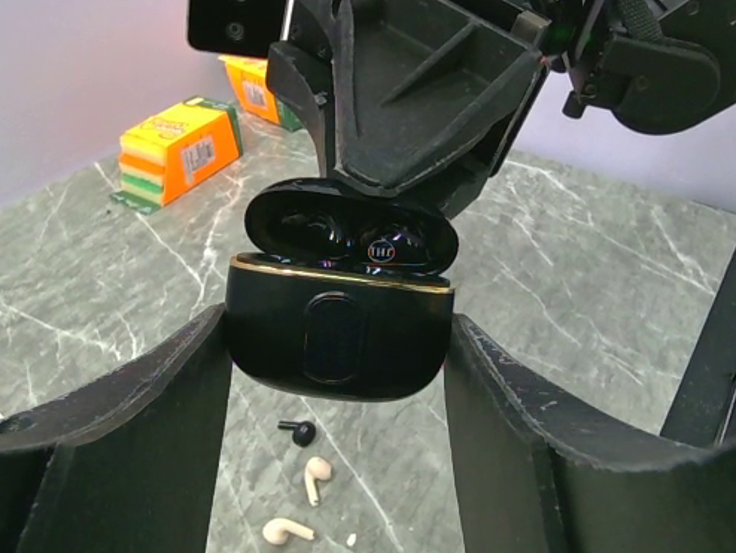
Query: For this image, determine the depth of the surface at column 39, row 158. Give it in meters. No need to be exact.
Result: 0.69 metres
Query: What distance is the surface at column 575, row 382 from the camera at? Give it in meters. No need to be exact.
Result: 0.46 metres
Query: I want to know how far the surface at column 356, row 249 is from the camera. Give it in meters. No need to be exact.
Result: 0.15 metres
Query: Camera-to-surface at column 209, row 273 range? Give it in meters. No need to be exact.
Result: 0.57 metres
